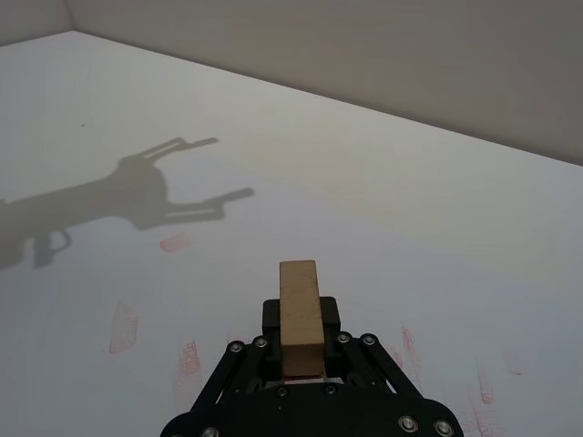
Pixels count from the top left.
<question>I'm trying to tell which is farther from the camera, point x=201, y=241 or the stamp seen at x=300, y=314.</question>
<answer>point x=201, y=241</answer>
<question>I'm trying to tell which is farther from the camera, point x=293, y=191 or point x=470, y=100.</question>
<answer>point x=470, y=100</answer>
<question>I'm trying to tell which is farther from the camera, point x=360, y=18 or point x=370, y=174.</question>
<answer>point x=360, y=18</answer>
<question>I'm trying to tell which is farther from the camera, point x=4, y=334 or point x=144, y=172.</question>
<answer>point x=144, y=172</answer>
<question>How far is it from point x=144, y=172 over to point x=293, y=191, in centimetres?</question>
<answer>about 12.5 cm</answer>
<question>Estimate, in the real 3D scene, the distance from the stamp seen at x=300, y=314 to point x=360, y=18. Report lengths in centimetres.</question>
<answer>about 30.1 cm</answer>
